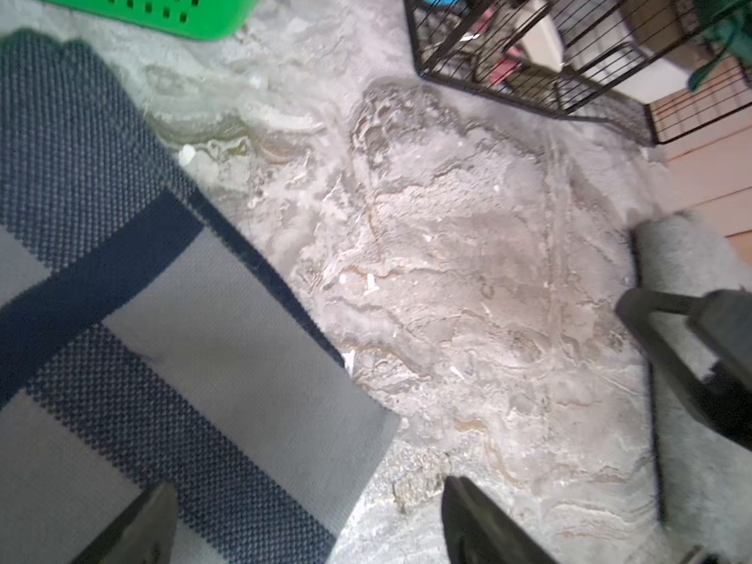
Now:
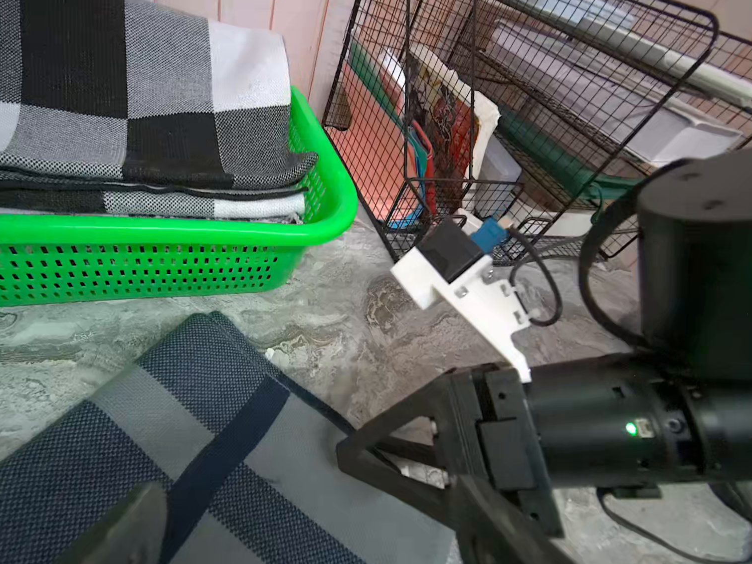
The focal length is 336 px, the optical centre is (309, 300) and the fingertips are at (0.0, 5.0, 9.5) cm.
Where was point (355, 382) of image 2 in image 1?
[313, 230]
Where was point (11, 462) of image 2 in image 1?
out of view
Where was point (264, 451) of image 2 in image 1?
[140, 310]
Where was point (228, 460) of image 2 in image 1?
[73, 316]
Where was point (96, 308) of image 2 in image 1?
out of view
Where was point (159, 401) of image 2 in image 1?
out of view
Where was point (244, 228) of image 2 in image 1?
out of view
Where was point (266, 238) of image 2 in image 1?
out of view
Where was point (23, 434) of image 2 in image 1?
out of view
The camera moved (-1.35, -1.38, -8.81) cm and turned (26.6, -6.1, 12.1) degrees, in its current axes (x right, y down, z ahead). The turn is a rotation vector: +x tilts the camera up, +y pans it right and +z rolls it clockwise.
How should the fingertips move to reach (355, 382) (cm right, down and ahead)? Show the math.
In image 1: (313, 230)
Lens distortion: small
With the camera's turn undone = (313, 230) rotated by (-26.6, 6.1, -12.1) degrees = (351, 385)
Disparity in x = 351 - 355 = -4 px, too small to triangulate
Depth ≈ 27.1 cm
Right of the camera ≈ 3.7 cm
Down from the camera ≈ 6.2 cm
Offset = (right, down, depth) - fingertips = (3.7, 6.2, 27.1) - (0.0, 5.0, 9.5) = (3.7, 1.2, 17.6) cm
Between the fingers? no
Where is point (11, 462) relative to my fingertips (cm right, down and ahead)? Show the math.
In image 1: out of view, so can't triangulate
Depth ≈ 17.3 cm
Right of the camera ≈ -15.4 cm
Down from the camera ≈ 7.8 cm
Offset = (right, down, depth) - fingertips = (-15.4, 7.8, 17.3) - (0.0, 5.0, 9.5) = (-15.4, 2.8, 7.8) cm
Between the fingers? no
